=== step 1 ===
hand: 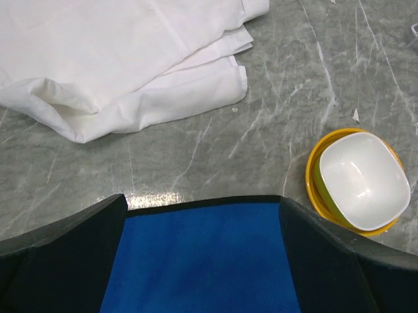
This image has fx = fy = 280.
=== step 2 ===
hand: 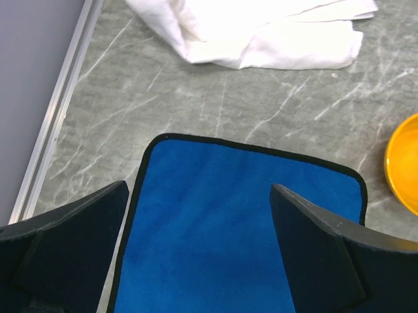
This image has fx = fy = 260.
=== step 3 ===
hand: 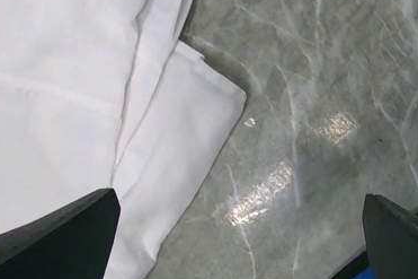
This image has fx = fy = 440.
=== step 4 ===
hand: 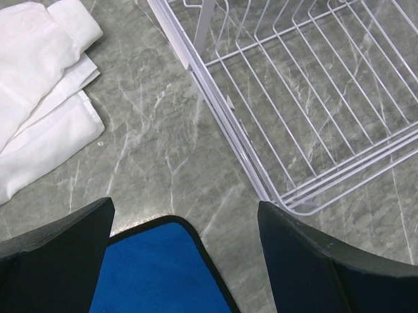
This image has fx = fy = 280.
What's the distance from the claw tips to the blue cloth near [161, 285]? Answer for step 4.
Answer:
203 mm
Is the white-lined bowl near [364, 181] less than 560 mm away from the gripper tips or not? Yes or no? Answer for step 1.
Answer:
yes
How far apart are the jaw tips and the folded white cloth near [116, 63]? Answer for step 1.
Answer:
266 mm
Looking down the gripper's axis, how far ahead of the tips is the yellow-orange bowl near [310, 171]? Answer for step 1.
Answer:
116 mm
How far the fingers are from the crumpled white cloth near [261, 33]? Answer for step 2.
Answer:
247 mm
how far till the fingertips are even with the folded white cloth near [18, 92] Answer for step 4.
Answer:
210 mm
